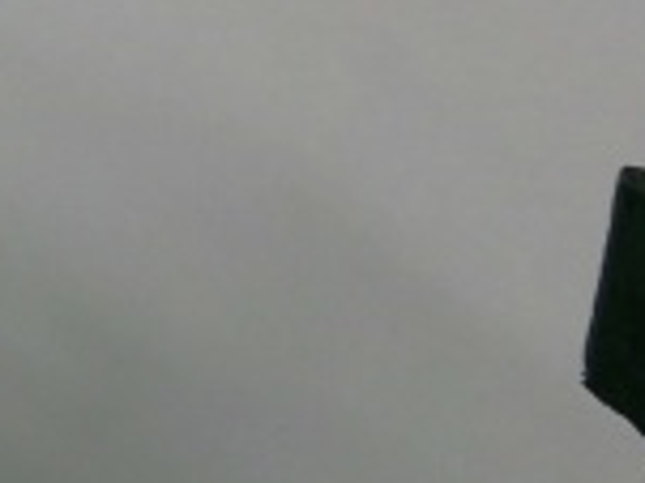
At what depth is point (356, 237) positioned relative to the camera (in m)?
0.213

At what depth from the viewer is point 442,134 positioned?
242 mm

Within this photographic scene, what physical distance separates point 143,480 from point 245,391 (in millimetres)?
28

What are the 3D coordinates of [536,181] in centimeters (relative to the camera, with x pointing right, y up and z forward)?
(5.1, 1.6, 25.0)

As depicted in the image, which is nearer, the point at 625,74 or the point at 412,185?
the point at 412,185

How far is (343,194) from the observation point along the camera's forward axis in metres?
0.217

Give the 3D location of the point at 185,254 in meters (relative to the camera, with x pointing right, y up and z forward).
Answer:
(-0.028, -0.003, 0.188)

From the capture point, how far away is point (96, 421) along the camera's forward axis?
16.3 cm

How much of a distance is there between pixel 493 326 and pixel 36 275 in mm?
102

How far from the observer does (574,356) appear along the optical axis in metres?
0.227

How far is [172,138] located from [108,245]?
0.032 m

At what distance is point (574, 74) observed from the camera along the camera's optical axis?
0.920 feet

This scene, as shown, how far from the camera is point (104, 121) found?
0.193m

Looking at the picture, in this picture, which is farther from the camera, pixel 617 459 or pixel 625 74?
pixel 625 74

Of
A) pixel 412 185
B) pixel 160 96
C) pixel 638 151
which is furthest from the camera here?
pixel 638 151

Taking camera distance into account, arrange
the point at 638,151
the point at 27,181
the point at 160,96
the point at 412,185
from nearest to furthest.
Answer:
the point at 27,181 < the point at 160,96 < the point at 412,185 < the point at 638,151

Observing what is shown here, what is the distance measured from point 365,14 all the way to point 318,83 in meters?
0.032

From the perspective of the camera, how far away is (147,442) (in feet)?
0.544

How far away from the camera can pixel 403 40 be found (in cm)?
25.3

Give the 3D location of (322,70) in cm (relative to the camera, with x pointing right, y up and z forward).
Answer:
(-0.1, 4.2, 23.3)

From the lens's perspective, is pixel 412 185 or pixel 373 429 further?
pixel 412 185

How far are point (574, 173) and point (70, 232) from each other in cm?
13.9
